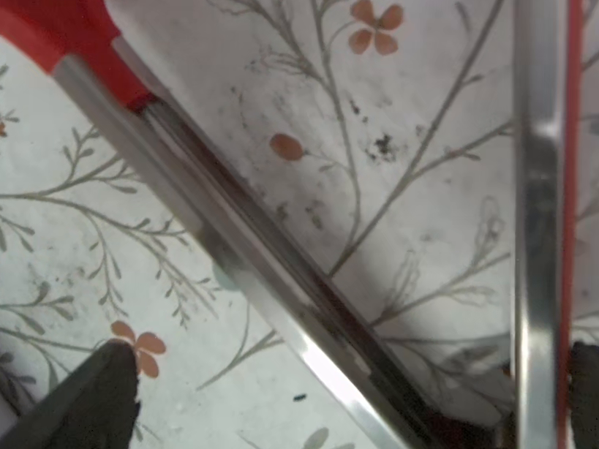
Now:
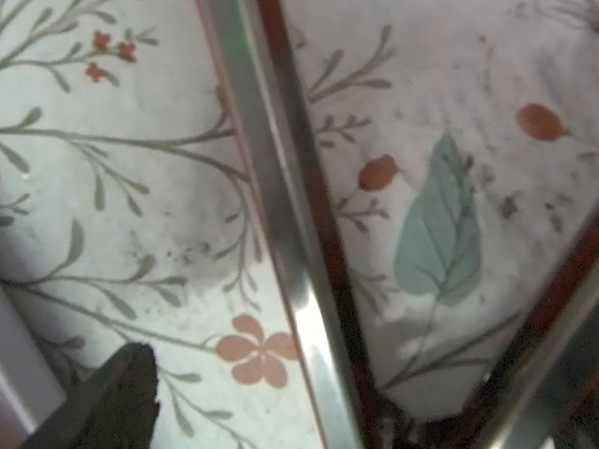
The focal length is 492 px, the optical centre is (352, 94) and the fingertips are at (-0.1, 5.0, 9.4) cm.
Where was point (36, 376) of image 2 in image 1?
out of view
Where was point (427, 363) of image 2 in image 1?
[253, 345]
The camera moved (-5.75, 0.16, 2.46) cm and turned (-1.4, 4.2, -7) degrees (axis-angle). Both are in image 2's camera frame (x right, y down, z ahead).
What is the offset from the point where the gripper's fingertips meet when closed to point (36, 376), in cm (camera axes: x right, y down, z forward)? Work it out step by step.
Match in image 1: out of view, so can't triangulate
Estimated depth ≈ 11.1 cm
Right of the camera ≈ -7.2 cm
Down from the camera ≈ 6.0 cm
From the fingertips = (right, down, depth) − fingertips = (-7.2, 6.0, 11.1) − (-0.1, 5.0, 9.4) = (-7.1, 1.0, 1.7) cm
Between the fingers? no
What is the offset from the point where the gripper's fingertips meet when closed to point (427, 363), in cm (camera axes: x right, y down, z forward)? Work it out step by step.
Match in image 1: (253, 345)
Lens distortion: small
With the camera's turn undone = (253, 345) rotated by (1.4, -4.2, 7) degrees = (187, 319)
Parallax in x = 187 − 427 = -240 px
Pixels from centre = 187 − 352 = -165 px
Depth = (focal length × move right − pixels from centre × move ahead) / parallax = (492 × (-5.75) − (-165) × 2.46) / (-240) = (-2829 − (-405.9)) / (-240) = -2423.1 / (-240) = 10.1 cm
Right of the camera ≈ 1.5 cm
Down from the camera ≈ 5.2 cm
From the fingertips = (right, down, depth) − fingertips = (1.5, 5.2, 10.1) − (-0.1, 5.0, 9.4) = (1.6, 0.2, 0.7) cm
Between the fingers? maybe
